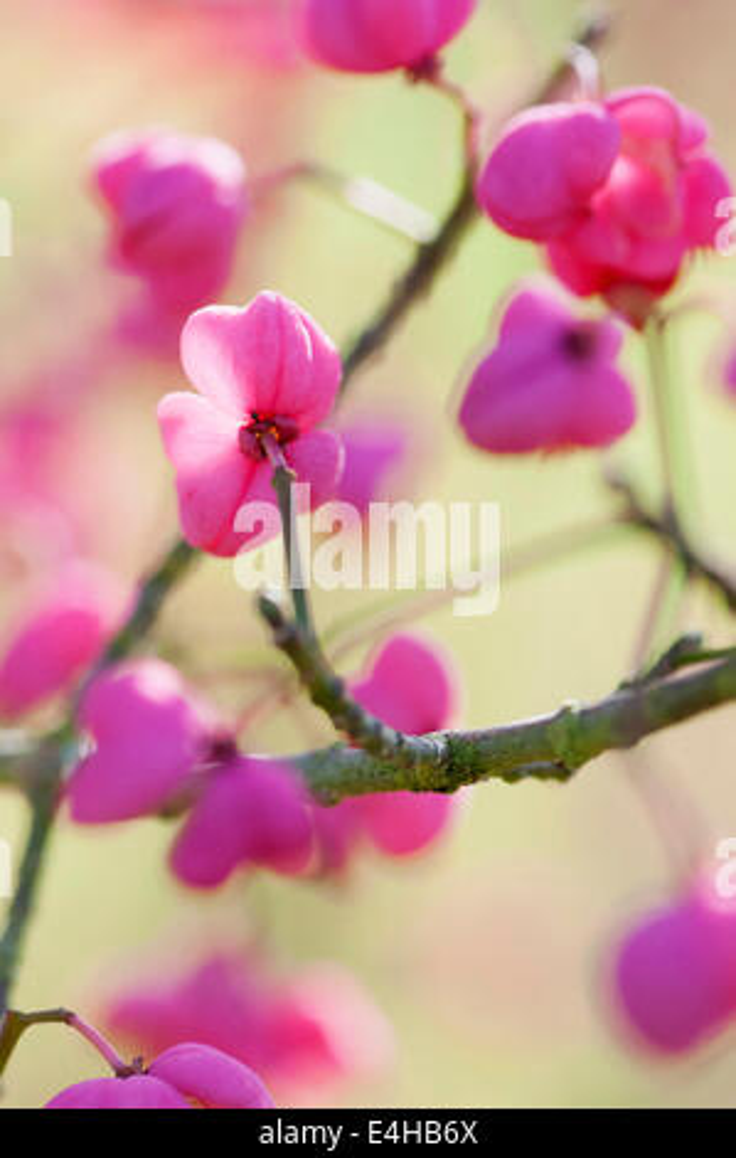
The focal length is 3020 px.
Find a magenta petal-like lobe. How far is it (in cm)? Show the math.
Location: (547, 383)
Edge pixels: (464, 427), (619, 346)
Size in pixels = sqrt((619 - 464)^2 + (427 - 346)^2) = 175 px
Real size: about 1.1 cm
Depth = focal length * real size / size in pixels = 3020 * 1.1 / 175 = 19.0 cm
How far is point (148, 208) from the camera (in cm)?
19.7
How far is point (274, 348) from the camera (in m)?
0.165
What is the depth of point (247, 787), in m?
0.185
